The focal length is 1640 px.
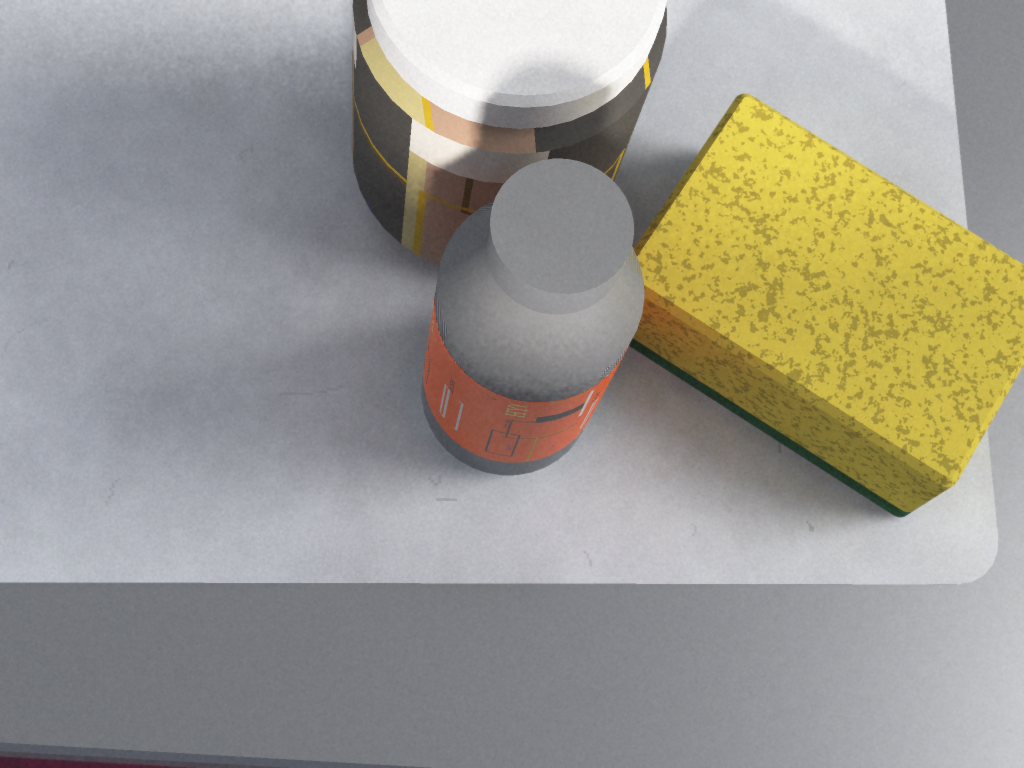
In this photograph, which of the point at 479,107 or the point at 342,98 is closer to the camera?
the point at 479,107

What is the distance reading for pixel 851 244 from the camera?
0.435 m

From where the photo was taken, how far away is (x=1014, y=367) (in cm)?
42.9

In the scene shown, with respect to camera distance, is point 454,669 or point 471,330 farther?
point 454,669

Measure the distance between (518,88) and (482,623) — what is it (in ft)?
0.489

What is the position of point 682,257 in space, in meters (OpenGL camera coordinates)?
(0.045, 0.033, -0.429)

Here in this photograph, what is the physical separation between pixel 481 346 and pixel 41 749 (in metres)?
0.162

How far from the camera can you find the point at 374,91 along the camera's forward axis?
1.283 ft

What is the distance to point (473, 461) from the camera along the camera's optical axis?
0.443m

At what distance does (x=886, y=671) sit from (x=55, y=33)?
296 millimetres

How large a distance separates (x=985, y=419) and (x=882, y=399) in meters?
0.027

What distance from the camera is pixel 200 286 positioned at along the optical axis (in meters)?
0.457

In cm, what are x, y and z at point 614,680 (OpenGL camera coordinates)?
(2.7, -7.9, -43.7)

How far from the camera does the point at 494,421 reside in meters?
0.401

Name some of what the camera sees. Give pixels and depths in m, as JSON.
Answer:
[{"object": "bottle", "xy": [531, 317], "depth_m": 0.351}]

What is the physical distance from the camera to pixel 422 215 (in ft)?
1.415

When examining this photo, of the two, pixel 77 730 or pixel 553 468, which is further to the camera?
pixel 553 468

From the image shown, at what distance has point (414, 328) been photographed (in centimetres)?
45.9
